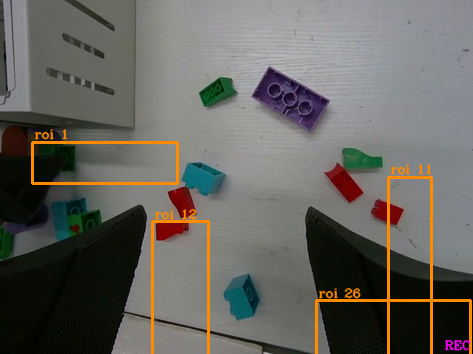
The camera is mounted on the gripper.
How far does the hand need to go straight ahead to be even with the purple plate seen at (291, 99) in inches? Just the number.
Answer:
5.8
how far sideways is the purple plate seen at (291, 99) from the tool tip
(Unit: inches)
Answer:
right by 2.2
